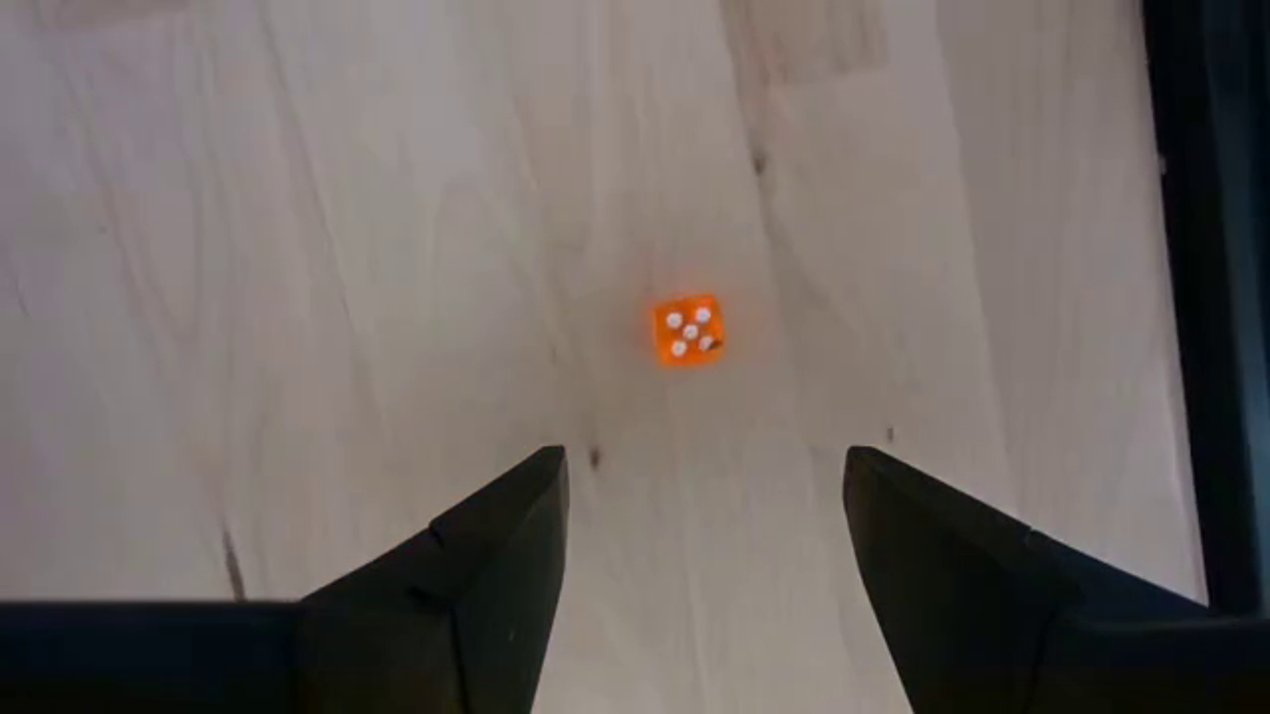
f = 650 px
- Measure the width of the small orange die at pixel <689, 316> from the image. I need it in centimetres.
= 1.5
